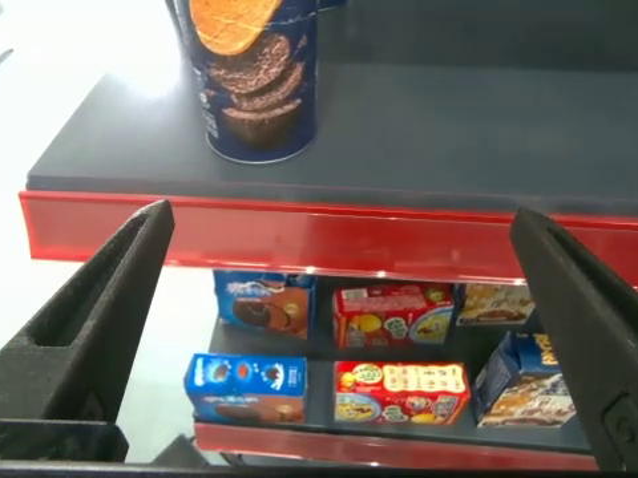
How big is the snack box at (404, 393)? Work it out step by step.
True size ≈ 14.6 cm
Opposite edges: (335, 392), (469, 394)
Apparent size = √((469 - 335)² + (394 - 392)²) = 134 px
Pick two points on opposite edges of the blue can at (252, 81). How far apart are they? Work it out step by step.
True size ≈ 6.0 cm
Opposite edges: (197, 81), (315, 81)
Apparent size = 315 - 197 = 118 px
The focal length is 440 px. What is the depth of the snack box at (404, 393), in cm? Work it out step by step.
Depth = focal length · true size / apparent size = 440 · 14.6 / 134 = 47.9 cm
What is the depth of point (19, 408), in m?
0.067
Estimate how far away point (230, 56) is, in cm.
20.1
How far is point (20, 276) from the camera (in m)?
1.401
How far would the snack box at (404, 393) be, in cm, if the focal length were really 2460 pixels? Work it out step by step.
Depth = focal length · true size / apparent size = 2460 · 14.6 / 134 = 268.0 cm
